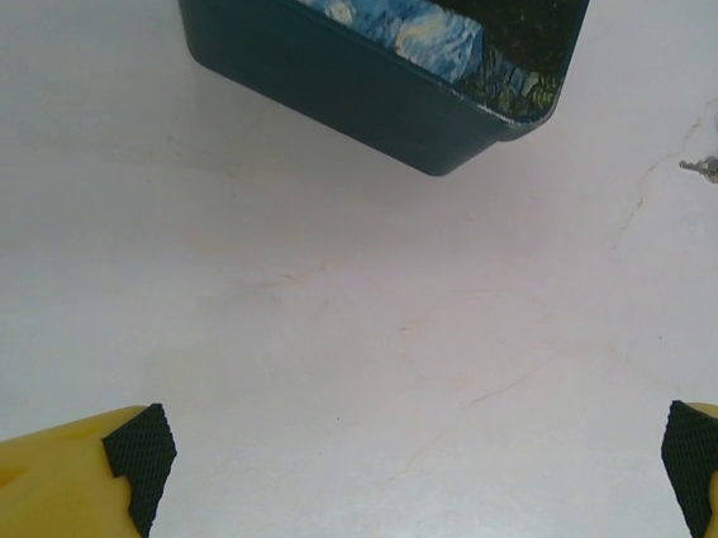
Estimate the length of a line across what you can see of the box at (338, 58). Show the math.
Physical size ≈ 14.1 cm
Edges: (195, 58), (571, 58)
Size in the image = 571 − 195 = 376 px
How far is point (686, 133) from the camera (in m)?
0.275
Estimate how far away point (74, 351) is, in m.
0.174
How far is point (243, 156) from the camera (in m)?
0.200
